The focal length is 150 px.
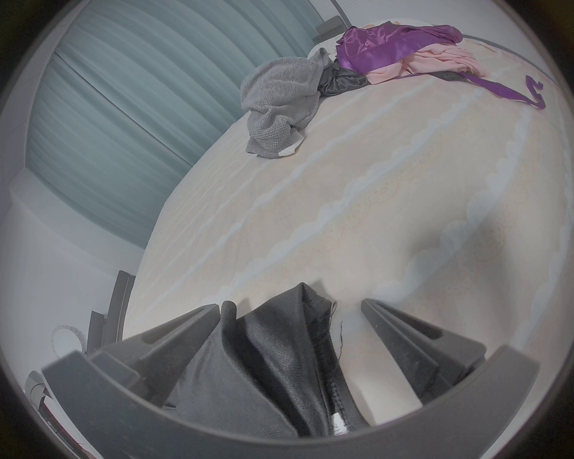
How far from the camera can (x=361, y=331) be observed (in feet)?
0.241

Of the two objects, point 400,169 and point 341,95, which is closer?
point 400,169

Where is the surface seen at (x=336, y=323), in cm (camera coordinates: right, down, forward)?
(3.0, 5.7, 8.3)

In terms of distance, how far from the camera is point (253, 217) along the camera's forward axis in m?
0.184

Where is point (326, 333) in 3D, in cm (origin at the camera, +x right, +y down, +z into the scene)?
(2.4, 6.2, 8.0)

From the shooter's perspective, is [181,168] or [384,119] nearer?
[384,119]

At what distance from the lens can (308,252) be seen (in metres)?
0.119

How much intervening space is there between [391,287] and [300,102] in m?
0.297

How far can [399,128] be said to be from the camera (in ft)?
0.390

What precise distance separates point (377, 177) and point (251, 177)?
0.618 feet

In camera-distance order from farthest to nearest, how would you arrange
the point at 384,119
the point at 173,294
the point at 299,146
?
1. the point at 173,294
2. the point at 299,146
3. the point at 384,119

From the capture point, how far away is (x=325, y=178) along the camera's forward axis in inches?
5.72

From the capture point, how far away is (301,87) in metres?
0.208

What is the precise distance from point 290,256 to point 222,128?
55.25 inches

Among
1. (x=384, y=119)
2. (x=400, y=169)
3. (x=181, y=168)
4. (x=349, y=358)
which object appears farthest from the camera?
(x=181, y=168)

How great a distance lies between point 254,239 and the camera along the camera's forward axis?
6.43 inches

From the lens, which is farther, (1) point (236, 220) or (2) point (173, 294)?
(2) point (173, 294)

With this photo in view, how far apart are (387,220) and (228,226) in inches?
7.51

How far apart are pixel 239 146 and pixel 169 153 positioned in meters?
1.240

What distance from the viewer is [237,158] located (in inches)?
13.55

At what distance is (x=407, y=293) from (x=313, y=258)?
2.62 inches

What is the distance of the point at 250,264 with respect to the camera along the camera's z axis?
0.149 metres

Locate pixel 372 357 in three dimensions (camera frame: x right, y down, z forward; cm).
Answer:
(4.7, 7.0, 6.3)
